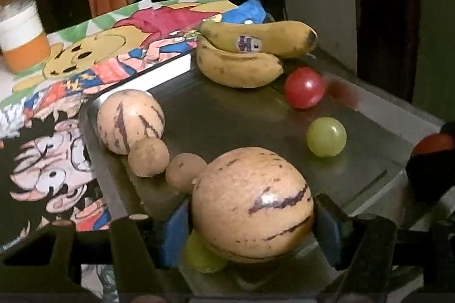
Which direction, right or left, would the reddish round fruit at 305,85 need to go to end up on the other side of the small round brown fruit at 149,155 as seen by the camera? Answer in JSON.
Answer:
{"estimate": "left"}
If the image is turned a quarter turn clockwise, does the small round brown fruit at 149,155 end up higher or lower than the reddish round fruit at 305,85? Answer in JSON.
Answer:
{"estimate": "higher"}
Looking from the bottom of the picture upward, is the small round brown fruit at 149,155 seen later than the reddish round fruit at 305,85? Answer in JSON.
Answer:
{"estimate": "no"}
